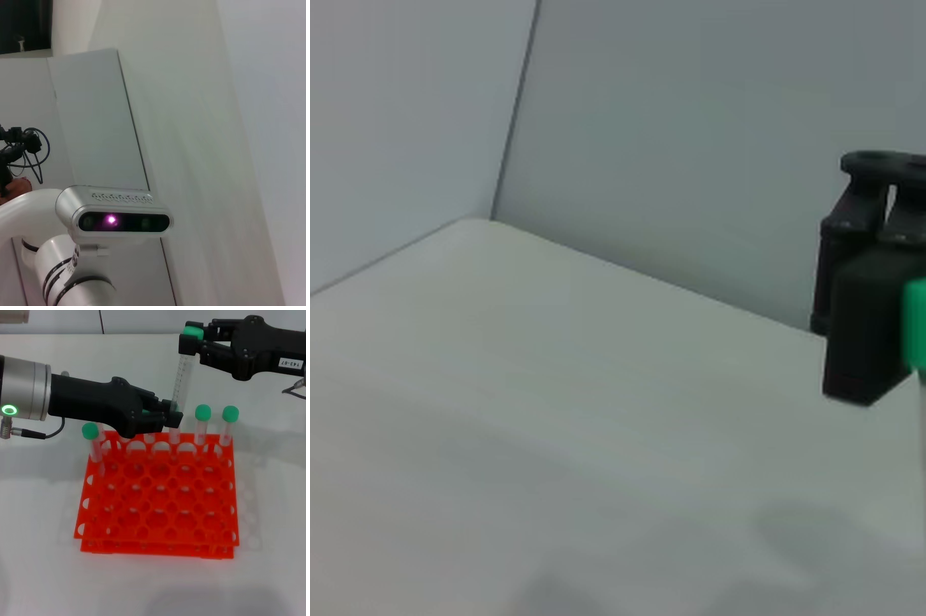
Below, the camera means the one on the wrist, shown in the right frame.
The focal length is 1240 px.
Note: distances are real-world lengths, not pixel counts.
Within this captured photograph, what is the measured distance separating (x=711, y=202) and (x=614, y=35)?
126 millimetres

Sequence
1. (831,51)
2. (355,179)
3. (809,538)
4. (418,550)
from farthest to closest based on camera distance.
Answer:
(831,51)
(355,179)
(809,538)
(418,550)

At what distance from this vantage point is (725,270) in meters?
0.83

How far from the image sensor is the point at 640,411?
25.51 inches

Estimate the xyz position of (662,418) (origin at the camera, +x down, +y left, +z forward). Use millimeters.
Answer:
(58, -23, 647)

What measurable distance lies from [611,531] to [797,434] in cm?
17.0

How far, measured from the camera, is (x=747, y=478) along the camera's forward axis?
0.61 m

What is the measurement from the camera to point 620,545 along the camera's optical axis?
53.0 cm

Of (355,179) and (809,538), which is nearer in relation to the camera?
(809,538)

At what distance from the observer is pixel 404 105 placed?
2.250 ft

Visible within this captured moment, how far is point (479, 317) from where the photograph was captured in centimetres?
70.0

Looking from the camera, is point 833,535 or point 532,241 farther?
point 532,241

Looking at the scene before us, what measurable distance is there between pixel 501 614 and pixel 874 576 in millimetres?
184

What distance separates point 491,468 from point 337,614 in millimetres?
127

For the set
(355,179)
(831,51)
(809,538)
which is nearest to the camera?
(809,538)

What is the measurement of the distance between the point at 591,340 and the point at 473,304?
71 millimetres

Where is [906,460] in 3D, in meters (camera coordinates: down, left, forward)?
(0.084, -0.159, 0.675)

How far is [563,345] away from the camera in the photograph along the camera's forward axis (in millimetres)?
699

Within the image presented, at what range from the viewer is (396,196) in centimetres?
71.7

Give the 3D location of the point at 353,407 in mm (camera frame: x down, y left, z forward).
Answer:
(46, 121, 578)

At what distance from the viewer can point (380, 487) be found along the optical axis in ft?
1.72

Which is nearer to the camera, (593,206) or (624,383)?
(624,383)

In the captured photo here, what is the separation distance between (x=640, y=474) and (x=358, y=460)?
132 mm
